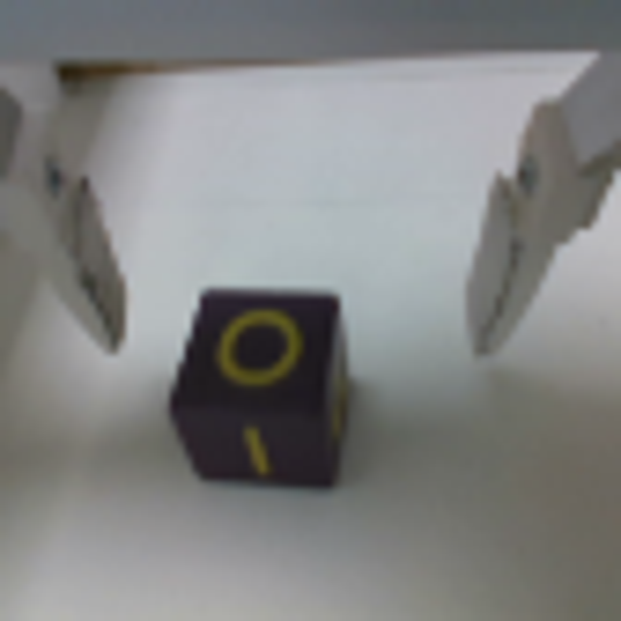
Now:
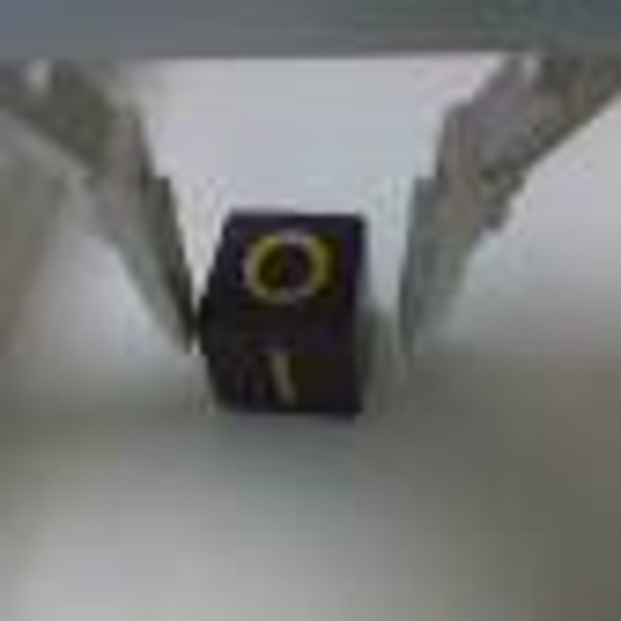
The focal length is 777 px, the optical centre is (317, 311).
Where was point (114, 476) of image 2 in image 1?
[95, 553]
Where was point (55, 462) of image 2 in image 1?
[36, 539]
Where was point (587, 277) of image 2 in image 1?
[557, 341]
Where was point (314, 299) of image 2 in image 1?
[286, 380]
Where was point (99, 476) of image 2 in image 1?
[80, 553]
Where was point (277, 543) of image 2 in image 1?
out of view
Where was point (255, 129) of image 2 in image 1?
[234, 191]
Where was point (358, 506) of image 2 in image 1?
[334, 581]
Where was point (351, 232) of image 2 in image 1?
[322, 315]
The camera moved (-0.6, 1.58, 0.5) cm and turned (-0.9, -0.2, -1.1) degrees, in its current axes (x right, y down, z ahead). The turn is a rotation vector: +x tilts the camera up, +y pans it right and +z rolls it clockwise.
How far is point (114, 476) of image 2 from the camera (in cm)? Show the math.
In image 1: (95, 553)
Lens distortion: small
Without the rotation = (95, 553) rotated by (0.9, 0.2, 1.1) degrees = (95, 535)
Shift in y = 535 - 476 = 59 px
Pixels from centre = 535 - 311 = 224 px
Depth = (focal length × move down - pixels from centre × move ahead) / shift = (777 × 1.58 - 224 × 0.5) / 59 = (1227.66 - 112) / 59 = 1115.66 / 59 = 18.9 cm
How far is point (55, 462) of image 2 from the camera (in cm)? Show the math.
In image 1: (36, 539)
Lens distortion: small
Without the rotation = (36, 539) rotated by (0.9, 0.2, 1.1) degrees = (36, 520)
Shift in y = 520 - 462 = 58 px
Pixels from centre = 520 - 311 = 209 px
Depth = (focal length × move down - pixels from centre × move ahead) / shift = (777 × 1.58 - 209 × 0.5) / 58 = (1227.66 - 104.5) / 58 = 1123.16 / 58 = 19.4 cm
